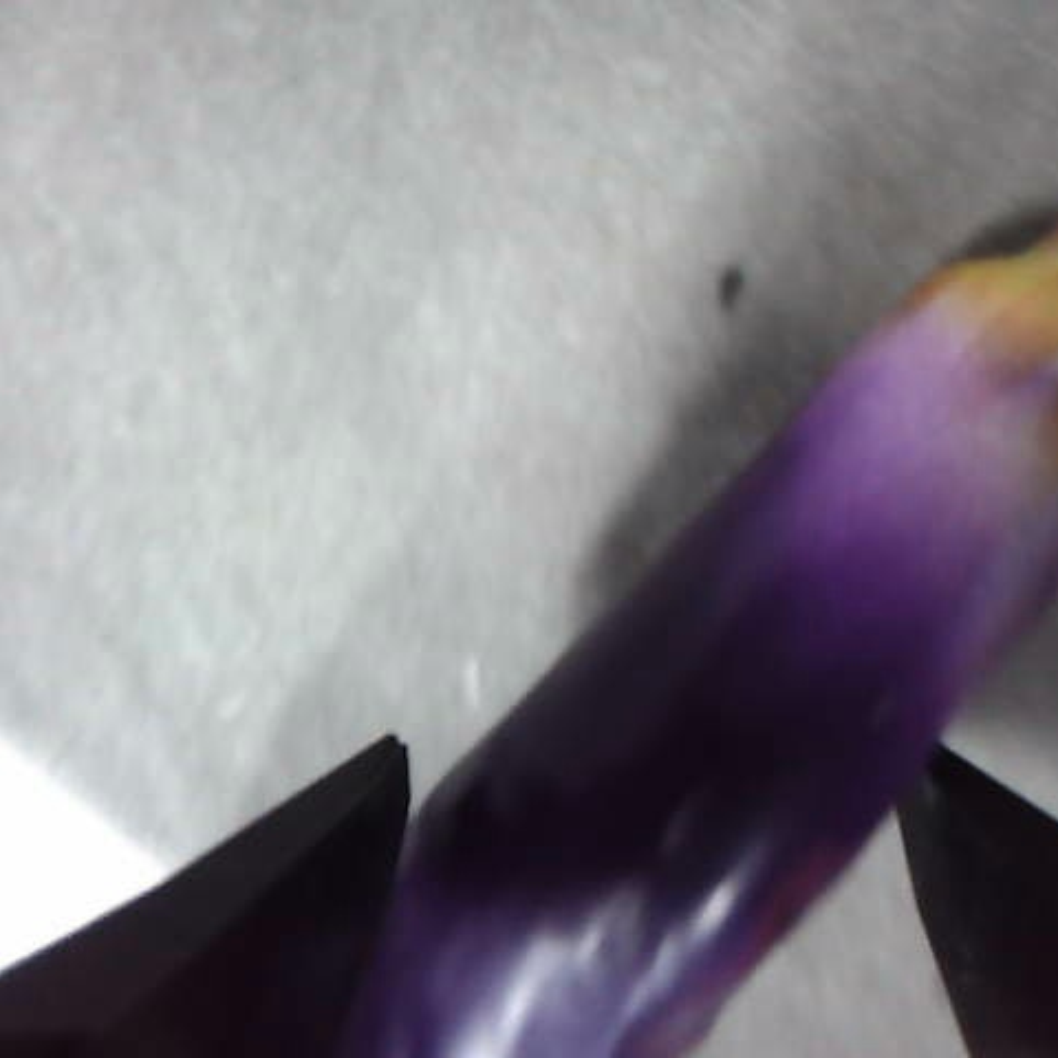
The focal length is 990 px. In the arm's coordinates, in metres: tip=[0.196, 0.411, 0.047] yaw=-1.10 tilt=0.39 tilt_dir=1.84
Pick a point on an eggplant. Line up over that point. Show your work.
Eggplant: pixel (611, 860)
Where the gripper would land: (658, 764)
Offset right in the image ≈ 0.007 m (measured parallel to the ground, though from here the point appears left of the landing spot)
Offset up in the image ≈ 0.008 m (measured parallel to the ground, though from here the point appears below the landing spot)
Image right, in the arm's axes = (cos(yaw), sin(yaw)) = (cos(-1.10), sin(-1.10)) = (0.454, -0.891)
Image up, in the arm's axes = (-sin(yaw), cos(yaw)) = (0.891, 0.454)
Move = offset right × image right + offset up × image up = 0.007 × (0.454, -0.891) + 0.008 × (0.891, 0.454) = (0.010, -0.003) m
Target = tip + move = (0.196, 0.411) + (0.010, -0.003) = (0.206, 0.408) m
Length of the move = √(0.010² + (-0.003)²) = 0.010 m
Lined up before the move (within 0.02 m)? 0.010 < 0.02, so yes
